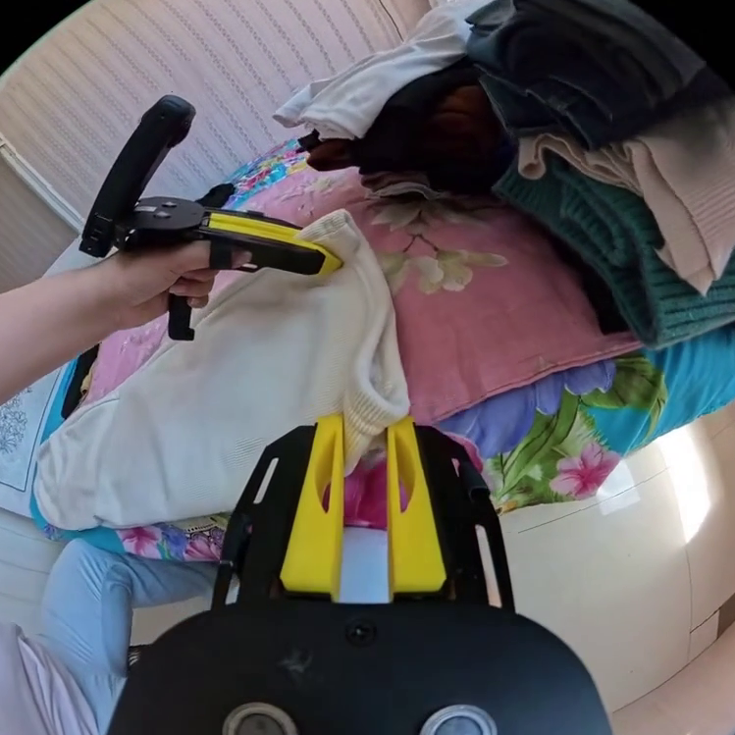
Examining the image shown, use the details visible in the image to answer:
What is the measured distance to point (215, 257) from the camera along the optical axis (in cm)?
16.2

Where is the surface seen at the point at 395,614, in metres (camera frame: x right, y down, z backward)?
(0.006, 0.048, -0.039)

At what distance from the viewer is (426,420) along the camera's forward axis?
0.16m

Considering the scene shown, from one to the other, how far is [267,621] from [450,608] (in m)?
0.04

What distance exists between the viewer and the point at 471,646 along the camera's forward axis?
0.03 m

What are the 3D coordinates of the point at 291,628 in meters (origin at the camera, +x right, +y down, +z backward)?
(-0.015, 0.049, -0.036)

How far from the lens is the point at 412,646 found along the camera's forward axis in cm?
3.3

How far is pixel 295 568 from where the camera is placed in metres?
0.05

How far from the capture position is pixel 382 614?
0.04 metres

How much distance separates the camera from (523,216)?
8.37 inches

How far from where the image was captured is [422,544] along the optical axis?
0.06 m

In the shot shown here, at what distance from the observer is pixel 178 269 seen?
6.12 inches

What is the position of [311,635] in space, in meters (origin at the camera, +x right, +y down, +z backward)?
(-0.011, 0.050, -0.035)
